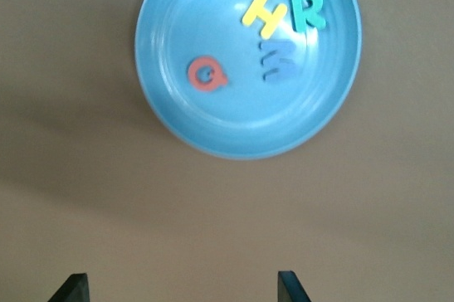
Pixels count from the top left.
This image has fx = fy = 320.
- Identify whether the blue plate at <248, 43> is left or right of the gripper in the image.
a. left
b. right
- b. right
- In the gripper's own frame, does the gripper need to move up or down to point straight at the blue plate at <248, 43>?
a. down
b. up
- b. up
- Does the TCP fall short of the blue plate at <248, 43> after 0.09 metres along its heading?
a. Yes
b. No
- a. Yes
